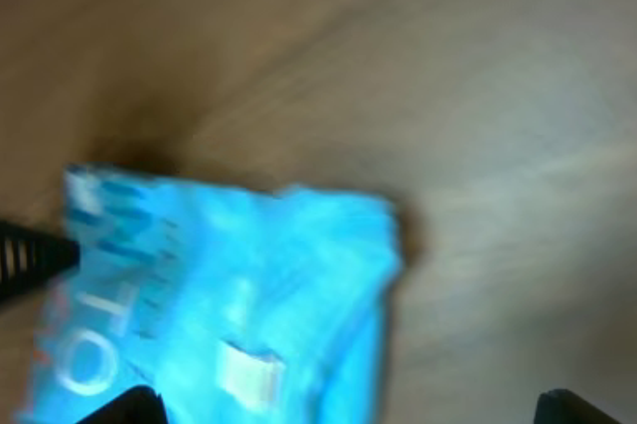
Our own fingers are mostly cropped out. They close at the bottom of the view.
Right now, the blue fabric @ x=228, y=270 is 9 in from the gripper tips.
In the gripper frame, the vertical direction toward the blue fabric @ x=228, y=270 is down.
